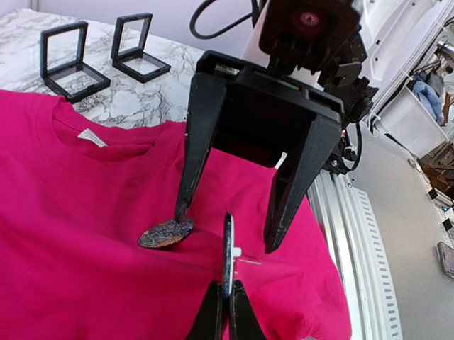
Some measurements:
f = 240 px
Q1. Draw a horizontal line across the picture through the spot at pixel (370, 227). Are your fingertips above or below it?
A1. The fingertips appear below the spot at pixel (370, 227) in the picture.

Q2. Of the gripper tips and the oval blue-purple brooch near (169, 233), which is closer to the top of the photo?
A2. The oval blue-purple brooch near (169, 233) is closer to the top edge than the gripper tips.

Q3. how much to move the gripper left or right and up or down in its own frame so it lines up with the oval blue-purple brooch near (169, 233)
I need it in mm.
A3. The gripper should go 40 millimetres left and 25 millimetres down.

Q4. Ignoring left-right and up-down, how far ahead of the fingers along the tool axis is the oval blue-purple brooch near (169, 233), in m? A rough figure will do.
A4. 0.07 metres.

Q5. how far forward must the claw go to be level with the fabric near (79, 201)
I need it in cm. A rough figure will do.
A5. Still 8 centimetres.

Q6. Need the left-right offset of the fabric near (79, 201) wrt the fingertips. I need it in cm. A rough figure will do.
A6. I'd say 12 centimetres left.

